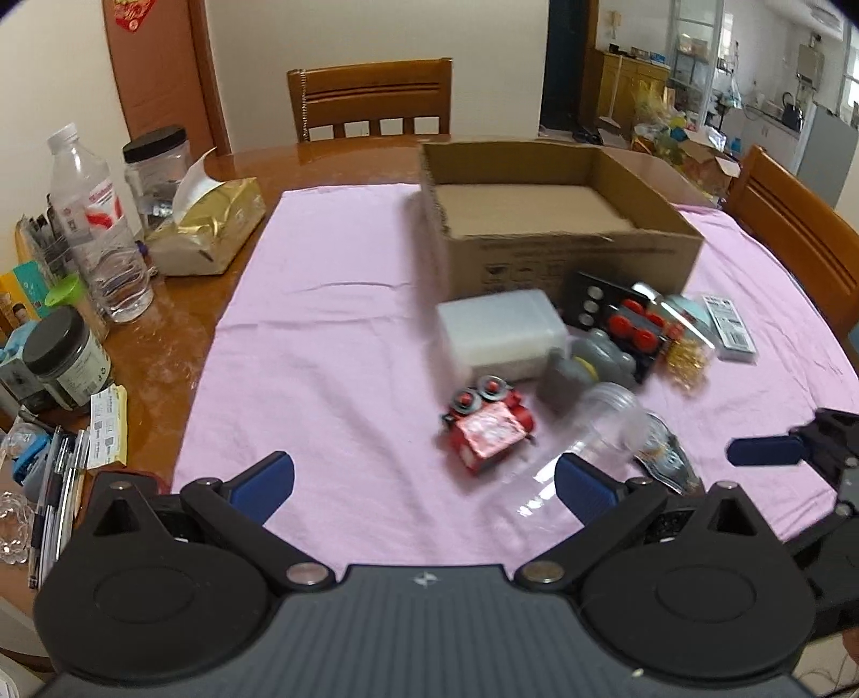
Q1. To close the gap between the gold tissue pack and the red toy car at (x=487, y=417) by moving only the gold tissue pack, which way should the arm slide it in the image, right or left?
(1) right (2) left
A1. 1

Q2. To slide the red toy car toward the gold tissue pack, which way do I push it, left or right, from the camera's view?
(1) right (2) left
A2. 2

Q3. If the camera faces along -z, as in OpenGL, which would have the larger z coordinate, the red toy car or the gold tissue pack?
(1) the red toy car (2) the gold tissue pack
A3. 1

